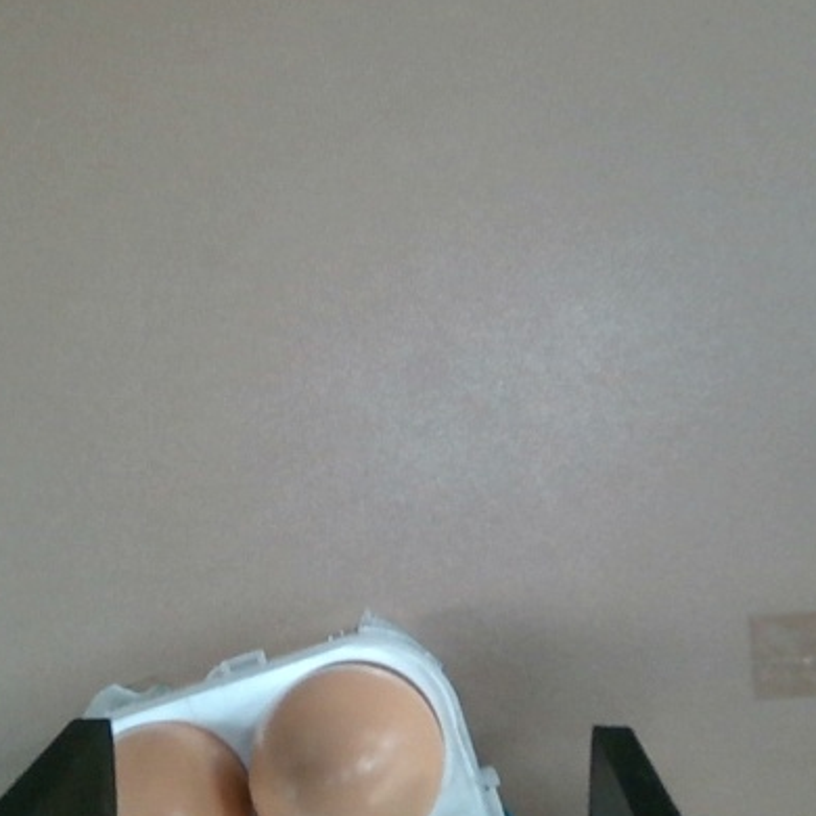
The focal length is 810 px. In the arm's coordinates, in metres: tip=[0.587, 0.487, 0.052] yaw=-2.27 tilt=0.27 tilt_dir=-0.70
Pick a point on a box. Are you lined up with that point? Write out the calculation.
Box: at (450, 729)
Going straight down, the gripper lands at: (362, 734)
Offset right in the image ≈ 0.021 m
Offset up in the image ≈ -0.005 m
Image right, in the arm's axes = (cos(yaw), sin(yaw)) = (cos(-2.27), sin(-2.27)) = (-0.644, -0.765)
Image up, in the arm's axes = (-sin(yaw), cos(yaw)) = (0.765, -0.644)
Move = offset right × image right + offset up × image up = 0.021 × (-0.644, -0.765) + (-0.005) × (0.765, -0.644) = (-0.017, -0.013) m
Target = tip + move = (0.587, 0.487) + (-0.017, -0.013) = (0.570, 0.474) m
Distance to move = √((-0.017)² + (-0.013)²) = 0.021 m
Lined up (within 0.02 m)? 0.021 ≥ 0.02, so no
